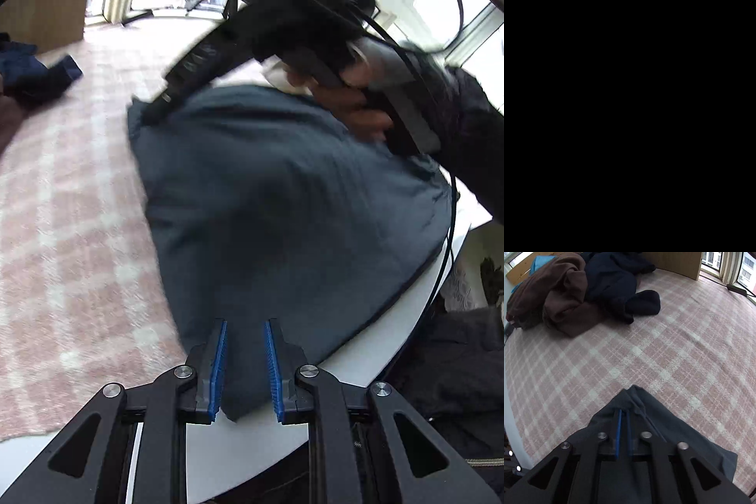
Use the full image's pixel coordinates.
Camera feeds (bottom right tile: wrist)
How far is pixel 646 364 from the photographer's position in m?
0.16

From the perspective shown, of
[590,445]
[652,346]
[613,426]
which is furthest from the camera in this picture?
[652,346]

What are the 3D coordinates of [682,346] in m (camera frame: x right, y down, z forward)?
(0.079, -0.048, 0.164)

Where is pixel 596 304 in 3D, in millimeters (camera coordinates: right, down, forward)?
(-61, -141, 188)

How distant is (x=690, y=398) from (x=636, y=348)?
105 millimetres

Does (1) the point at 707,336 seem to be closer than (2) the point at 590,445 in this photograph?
No

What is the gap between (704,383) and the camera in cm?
14.1

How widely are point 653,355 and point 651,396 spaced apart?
64 millimetres

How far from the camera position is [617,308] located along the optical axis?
0.17 metres

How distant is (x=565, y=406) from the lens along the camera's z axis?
16.4 centimetres

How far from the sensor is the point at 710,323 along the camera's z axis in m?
0.17

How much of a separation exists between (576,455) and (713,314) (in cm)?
30.2

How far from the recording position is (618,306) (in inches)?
6.76

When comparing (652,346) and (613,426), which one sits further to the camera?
(652,346)

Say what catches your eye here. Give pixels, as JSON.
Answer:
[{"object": "wooden board", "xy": [678, 263]}]

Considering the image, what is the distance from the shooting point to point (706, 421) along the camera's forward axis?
124 millimetres

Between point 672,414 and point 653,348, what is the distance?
97 mm

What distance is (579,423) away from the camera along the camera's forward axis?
0.495ft
